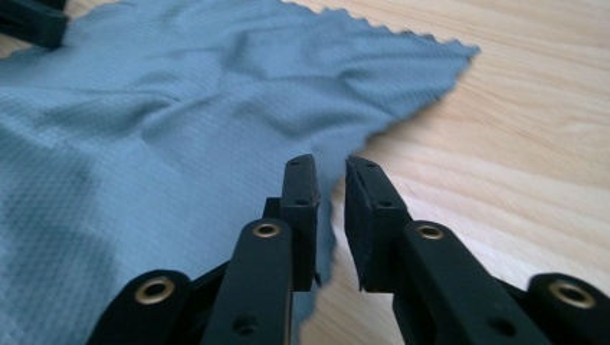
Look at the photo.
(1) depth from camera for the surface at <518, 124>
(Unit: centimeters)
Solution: 15.4
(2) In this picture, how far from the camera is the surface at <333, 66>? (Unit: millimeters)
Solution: 179
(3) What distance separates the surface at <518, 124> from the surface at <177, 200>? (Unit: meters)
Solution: 0.167
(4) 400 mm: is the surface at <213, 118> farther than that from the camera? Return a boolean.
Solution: False
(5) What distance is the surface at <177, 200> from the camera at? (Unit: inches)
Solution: 5.4
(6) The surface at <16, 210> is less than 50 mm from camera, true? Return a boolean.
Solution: False
